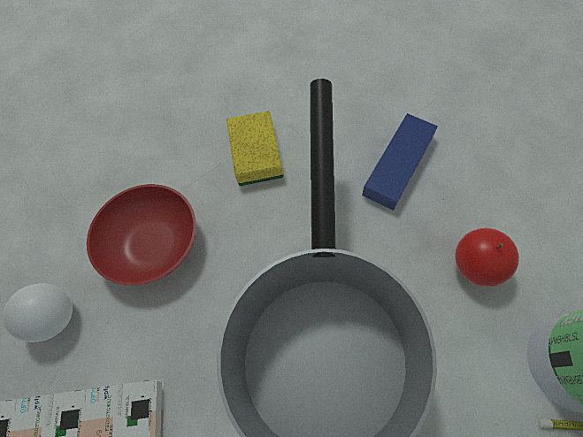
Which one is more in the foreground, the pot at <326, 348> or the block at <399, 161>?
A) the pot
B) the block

A) the pot

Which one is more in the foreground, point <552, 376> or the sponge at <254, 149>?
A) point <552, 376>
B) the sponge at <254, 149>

A) point <552, 376>

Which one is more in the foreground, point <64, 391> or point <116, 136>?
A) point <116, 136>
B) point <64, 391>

B) point <64, 391>

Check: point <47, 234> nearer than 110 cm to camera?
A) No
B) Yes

B) Yes

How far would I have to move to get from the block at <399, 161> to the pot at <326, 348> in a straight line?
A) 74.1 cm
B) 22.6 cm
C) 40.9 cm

B) 22.6 cm

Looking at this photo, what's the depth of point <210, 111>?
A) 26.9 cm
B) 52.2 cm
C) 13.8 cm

B) 52.2 cm

